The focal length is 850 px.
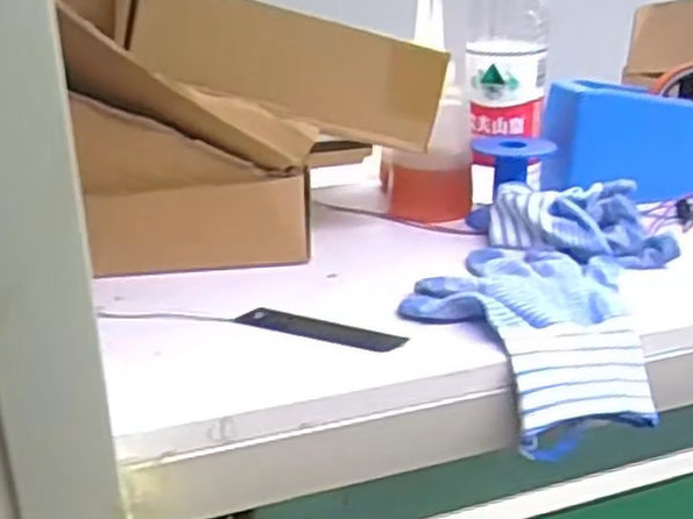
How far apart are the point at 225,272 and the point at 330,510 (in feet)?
2.104

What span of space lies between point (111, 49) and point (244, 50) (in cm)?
8.7

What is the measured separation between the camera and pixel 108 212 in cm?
54.5

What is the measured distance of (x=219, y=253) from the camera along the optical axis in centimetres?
57.1

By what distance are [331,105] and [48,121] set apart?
0.956 feet

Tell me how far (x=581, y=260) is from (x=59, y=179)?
37.0 cm

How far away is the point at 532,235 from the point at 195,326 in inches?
9.82

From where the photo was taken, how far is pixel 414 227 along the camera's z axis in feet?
2.148

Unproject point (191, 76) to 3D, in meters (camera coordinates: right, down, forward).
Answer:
(-0.097, -0.114, 0.533)

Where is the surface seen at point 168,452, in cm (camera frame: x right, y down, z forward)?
(-8.3, 9.0, 39.9)

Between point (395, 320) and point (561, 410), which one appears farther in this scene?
point (395, 320)

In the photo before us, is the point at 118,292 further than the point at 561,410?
Yes

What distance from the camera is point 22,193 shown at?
29.2cm

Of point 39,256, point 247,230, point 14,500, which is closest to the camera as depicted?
point 39,256

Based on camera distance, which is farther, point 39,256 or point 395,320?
point 395,320

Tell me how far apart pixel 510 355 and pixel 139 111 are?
26.2 cm

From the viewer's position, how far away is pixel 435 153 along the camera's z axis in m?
0.666

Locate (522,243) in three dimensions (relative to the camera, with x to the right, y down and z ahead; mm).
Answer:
(124, -11, 599)

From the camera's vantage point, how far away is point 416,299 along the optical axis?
1.640 ft

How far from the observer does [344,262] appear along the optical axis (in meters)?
0.586

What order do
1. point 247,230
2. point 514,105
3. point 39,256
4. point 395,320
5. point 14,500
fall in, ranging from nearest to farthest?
point 39,256
point 14,500
point 395,320
point 247,230
point 514,105

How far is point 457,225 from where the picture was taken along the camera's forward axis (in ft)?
2.168

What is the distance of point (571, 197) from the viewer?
594 mm
